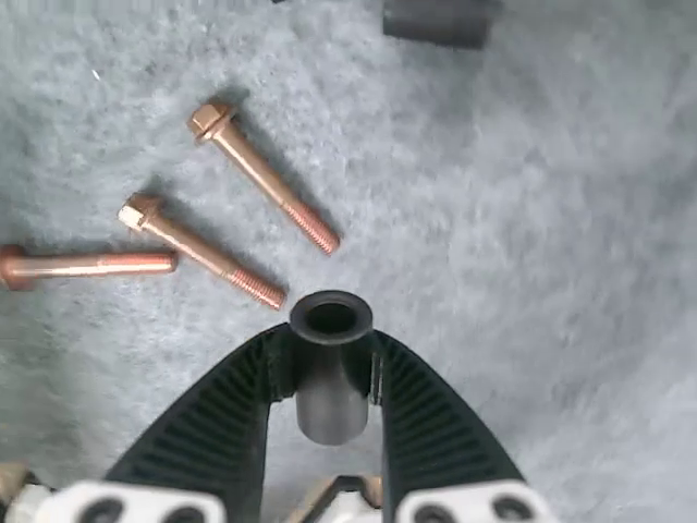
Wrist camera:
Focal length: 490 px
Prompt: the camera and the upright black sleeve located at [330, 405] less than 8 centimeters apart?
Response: No.

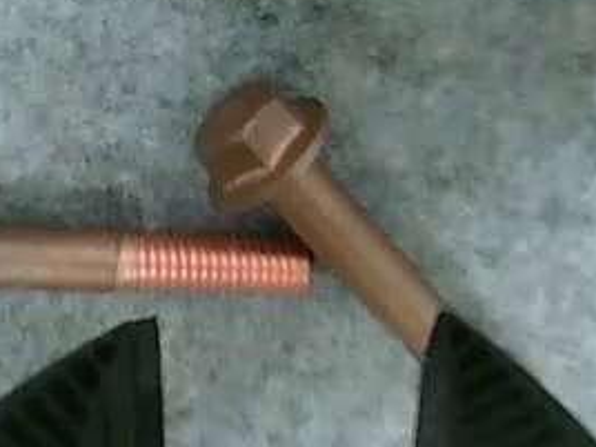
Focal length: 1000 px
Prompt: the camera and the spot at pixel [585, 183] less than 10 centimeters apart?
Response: No.

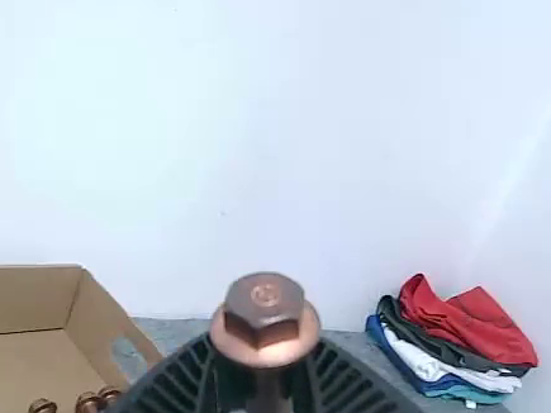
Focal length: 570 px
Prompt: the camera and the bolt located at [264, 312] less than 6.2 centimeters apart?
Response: No.

